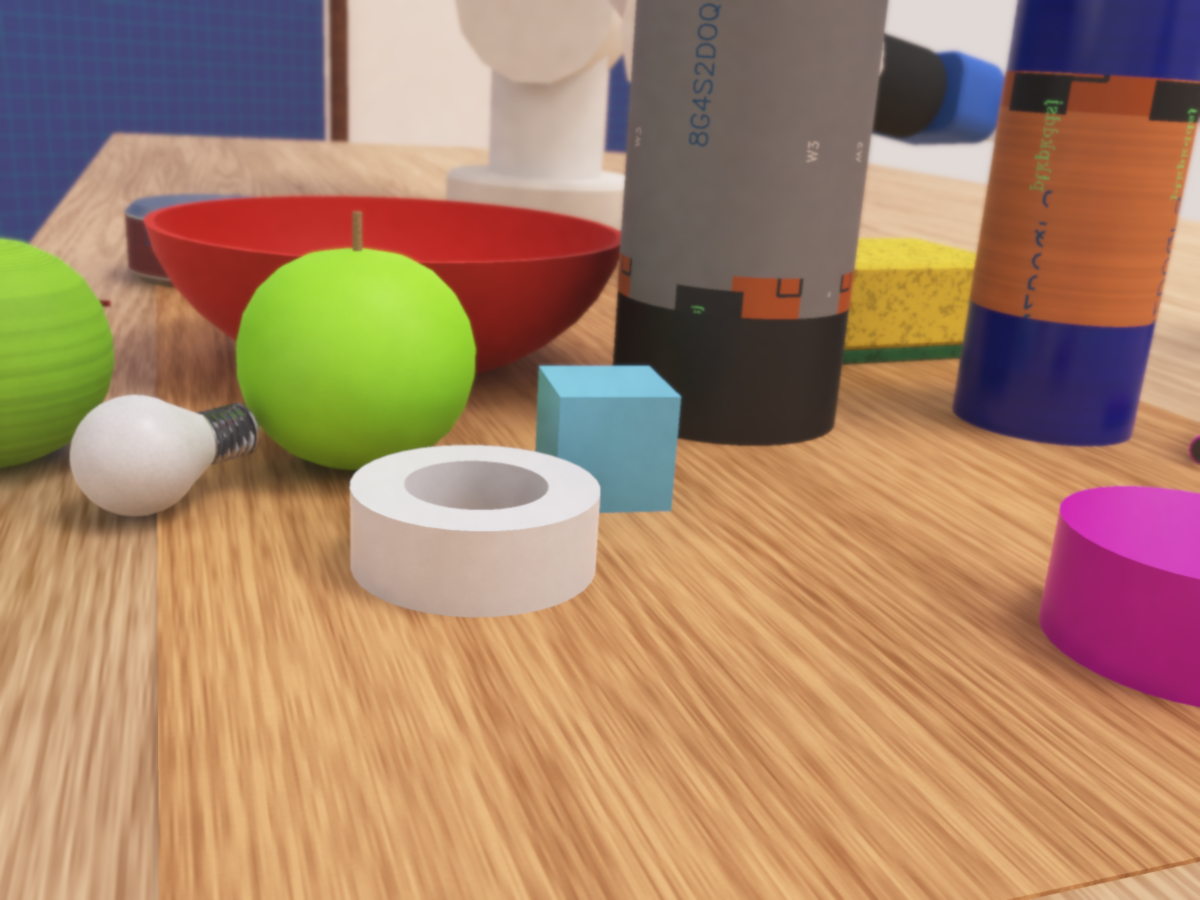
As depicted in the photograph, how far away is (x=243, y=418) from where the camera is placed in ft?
0.972

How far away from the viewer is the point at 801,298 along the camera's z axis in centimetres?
35.1

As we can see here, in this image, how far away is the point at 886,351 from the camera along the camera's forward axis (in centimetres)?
47.9

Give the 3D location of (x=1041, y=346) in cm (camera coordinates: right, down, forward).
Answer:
(14.2, -3.3, 37.6)

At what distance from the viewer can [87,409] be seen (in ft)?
0.992

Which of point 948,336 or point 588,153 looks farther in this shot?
point 588,153

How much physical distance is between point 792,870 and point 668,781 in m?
0.027

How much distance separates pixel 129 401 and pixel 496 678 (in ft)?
0.386

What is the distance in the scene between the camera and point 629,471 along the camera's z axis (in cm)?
29.8

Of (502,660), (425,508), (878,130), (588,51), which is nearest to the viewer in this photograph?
(502,660)

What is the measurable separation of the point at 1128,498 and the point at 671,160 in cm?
16.0

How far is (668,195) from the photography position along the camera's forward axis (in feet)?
1.139

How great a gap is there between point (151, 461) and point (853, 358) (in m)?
0.293

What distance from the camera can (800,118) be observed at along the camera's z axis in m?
0.332

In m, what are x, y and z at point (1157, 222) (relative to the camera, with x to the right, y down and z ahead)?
(0.173, -0.071, 0.364)

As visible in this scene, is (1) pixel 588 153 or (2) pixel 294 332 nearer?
(2) pixel 294 332

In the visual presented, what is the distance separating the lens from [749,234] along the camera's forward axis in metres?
0.341
